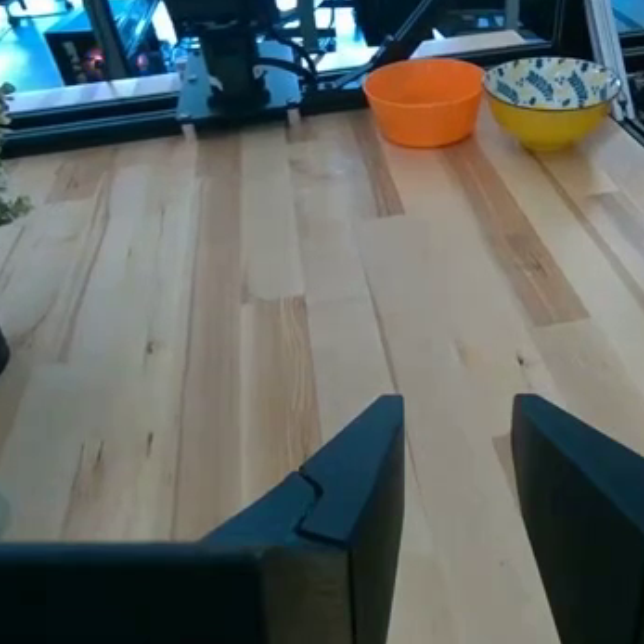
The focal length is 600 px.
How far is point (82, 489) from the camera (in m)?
0.308
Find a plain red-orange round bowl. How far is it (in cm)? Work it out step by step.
Position in the image: (422, 108)
Edges: (370, 103), (479, 103)
Apparent span = 479 - 370 = 109 px
Actual span ≈ 10.1 cm
Distance = focal length * actual span / apparent span = 600 * 10.1 / 109 = 55.6 cm
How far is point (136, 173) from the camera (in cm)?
56.1
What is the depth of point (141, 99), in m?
0.655
